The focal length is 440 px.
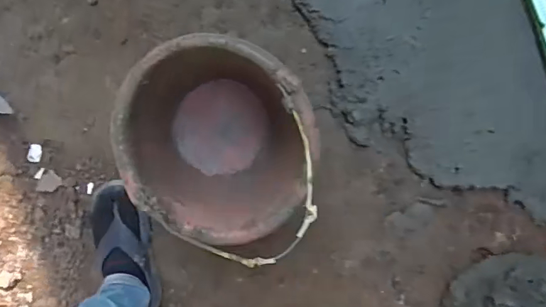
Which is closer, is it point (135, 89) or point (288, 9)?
point (135, 89)

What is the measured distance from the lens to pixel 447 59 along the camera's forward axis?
2.591 ft

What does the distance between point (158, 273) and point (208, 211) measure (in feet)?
0.80

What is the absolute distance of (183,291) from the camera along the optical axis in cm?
86.1

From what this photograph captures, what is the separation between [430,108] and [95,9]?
63.1 cm

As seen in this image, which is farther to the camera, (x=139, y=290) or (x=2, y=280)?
(x=2, y=280)

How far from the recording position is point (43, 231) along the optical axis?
850 millimetres

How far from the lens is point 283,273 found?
2.831 ft

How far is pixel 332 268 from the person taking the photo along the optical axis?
0.85 m

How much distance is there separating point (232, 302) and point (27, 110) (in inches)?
21.36

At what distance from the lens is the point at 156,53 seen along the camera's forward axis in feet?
1.95

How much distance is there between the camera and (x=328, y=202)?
0.84 metres

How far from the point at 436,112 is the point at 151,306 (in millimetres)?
627

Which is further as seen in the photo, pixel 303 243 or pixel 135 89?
pixel 303 243

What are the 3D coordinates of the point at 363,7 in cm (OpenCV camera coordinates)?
(15.4, -25.3, 76.9)

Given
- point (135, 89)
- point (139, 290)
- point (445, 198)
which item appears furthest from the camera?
point (445, 198)

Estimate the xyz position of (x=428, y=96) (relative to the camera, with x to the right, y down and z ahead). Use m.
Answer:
(0.267, -0.101, 0.799)

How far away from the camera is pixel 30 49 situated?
784 mm

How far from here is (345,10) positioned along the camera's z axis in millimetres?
755

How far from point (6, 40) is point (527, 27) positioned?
36.46 inches

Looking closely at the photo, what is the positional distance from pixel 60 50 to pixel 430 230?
75.3 centimetres

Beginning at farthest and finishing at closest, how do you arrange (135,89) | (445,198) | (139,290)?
(445,198), (139,290), (135,89)

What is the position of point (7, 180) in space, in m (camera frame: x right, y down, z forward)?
(-0.533, 0.055, 0.836)
